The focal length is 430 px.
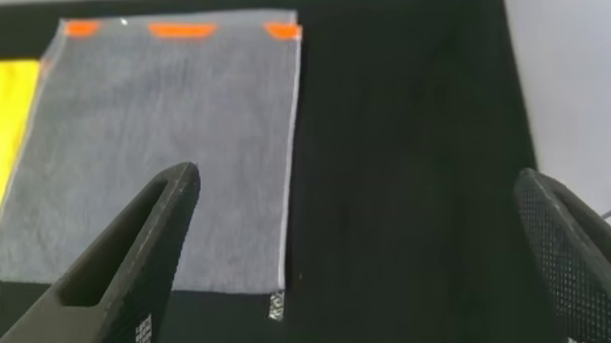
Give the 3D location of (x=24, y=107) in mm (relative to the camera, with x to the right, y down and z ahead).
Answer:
(-360, -82, 565)

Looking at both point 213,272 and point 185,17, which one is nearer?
point 213,272

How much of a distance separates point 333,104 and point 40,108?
0.363 meters

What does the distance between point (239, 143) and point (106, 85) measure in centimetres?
19.1

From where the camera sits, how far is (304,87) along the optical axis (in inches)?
21.40

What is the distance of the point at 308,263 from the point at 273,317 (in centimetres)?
6.6

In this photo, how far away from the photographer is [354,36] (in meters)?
0.570

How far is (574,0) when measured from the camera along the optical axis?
0.400 m

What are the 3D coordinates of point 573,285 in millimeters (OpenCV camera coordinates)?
(58, 25, 89)

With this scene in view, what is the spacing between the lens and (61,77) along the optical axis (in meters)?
0.561

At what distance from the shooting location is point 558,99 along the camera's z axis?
434 millimetres

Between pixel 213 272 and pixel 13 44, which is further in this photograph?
pixel 13 44

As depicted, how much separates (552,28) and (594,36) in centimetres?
7.7

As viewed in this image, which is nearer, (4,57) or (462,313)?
(462,313)

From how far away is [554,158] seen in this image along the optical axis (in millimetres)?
446

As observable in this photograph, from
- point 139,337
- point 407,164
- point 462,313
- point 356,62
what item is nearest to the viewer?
point 139,337

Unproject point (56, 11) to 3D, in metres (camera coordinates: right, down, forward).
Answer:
(-0.348, -0.224, 0.623)

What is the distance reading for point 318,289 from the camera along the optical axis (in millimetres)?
442

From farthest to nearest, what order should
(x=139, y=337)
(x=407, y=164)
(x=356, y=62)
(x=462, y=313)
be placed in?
(x=356, y=62) > (x=407, y=164) > (x=462, y=313) > (x=139, y=337)

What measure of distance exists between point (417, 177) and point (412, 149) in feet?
0.116

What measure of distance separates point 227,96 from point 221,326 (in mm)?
271

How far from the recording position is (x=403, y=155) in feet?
1.627

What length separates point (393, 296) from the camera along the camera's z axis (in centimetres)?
43.3
